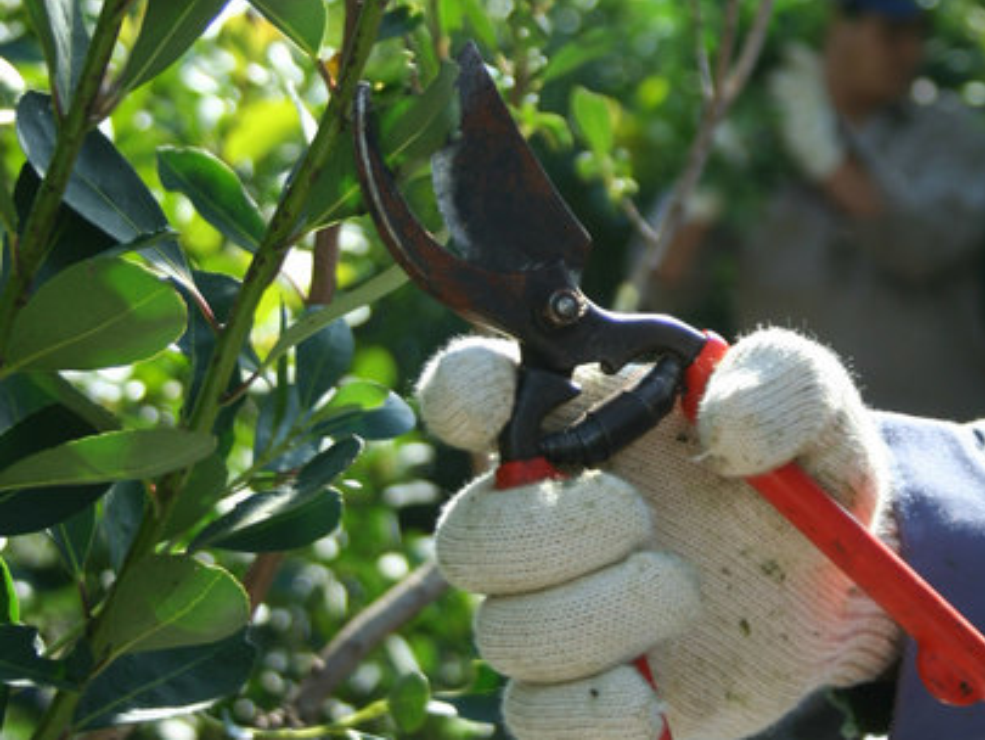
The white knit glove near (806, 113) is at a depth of 3.66m.
